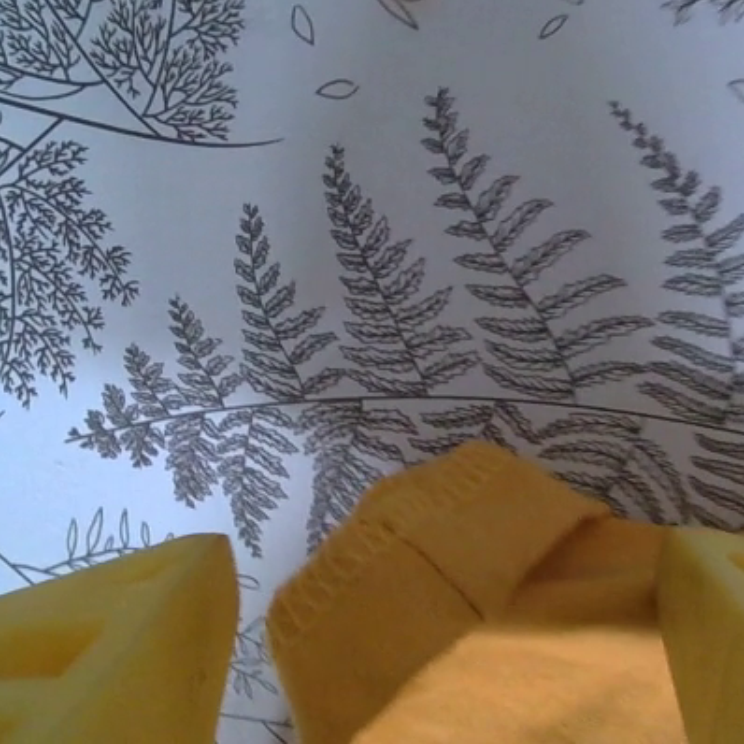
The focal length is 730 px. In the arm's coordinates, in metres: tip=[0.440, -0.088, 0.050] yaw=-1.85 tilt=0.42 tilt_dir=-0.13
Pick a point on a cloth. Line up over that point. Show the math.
Cloth: pixel (477, 604)
Spot straight below the gripper: (446, 562)
Offset right in the image ≈ 0.004 m
Offset up in the image ≈ -0.004 m
Image right, in the arm's axes = (cos(yaw), sin(yaw)) = (cos(-1.85), sin(-1.85)) = (-0.276, -0.961)
Image up, in the arm's axes = (-sin(yaw), cos(yaw)) = (0.961, -0.276)
Move = offset right × image right + offset up × image up = 0.004 × (-0.276, -0.961) + (-0.004) × (0.961, -0.276) = (-0.005, -0.003) m
New position = tip + move = (0.440, -0.088) + (-0.005, -0.003) = (0.435, -0.091) m
Distance to move = √((-0.005)² + (-0.003)²) = 0.006 m
Already lined up (within 0.02 m)? 0.006 < 0.02, so yes
